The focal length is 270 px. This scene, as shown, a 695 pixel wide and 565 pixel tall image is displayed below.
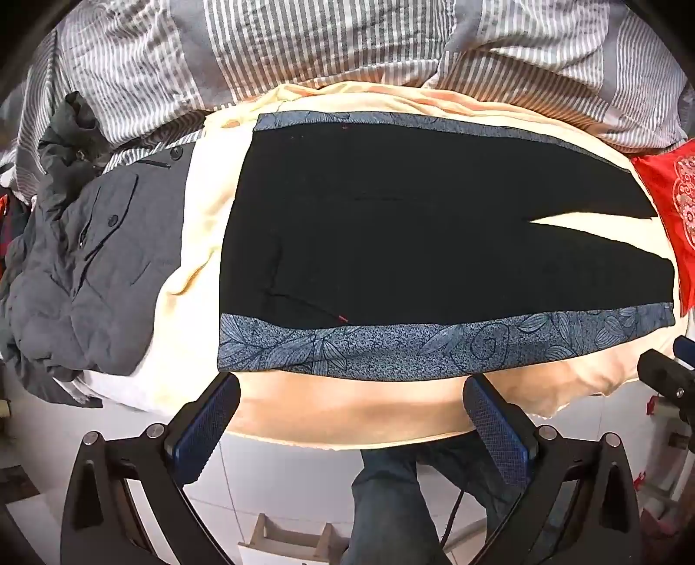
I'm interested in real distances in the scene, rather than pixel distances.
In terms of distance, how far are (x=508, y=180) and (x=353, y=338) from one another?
0.310m

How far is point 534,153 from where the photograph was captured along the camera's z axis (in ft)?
1.085

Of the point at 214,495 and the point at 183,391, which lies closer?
the point at 183,391

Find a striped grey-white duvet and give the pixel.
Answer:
(304,44)

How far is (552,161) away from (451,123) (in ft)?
0.666

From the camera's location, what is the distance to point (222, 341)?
254mm

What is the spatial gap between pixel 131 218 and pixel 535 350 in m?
0.631

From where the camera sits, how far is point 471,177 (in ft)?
1.000

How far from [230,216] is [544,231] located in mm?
406

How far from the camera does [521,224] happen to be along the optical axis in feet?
0.948

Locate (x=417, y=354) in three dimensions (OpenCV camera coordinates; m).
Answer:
(0.067, 0.057, 0.250)

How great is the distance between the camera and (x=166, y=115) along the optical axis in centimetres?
32.7

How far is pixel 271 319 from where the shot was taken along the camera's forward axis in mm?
255

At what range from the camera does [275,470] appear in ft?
2.745

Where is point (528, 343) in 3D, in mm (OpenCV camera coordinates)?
(200, 53, 247)

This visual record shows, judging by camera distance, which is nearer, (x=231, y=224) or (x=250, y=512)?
(x=231, y=224)

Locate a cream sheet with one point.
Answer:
(348,413)

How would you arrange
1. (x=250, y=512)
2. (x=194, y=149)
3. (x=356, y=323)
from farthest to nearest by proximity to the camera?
(x=250, y=512) → (x=194, y=149) → (x=356, y=323)

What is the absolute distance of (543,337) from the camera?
0.247 m
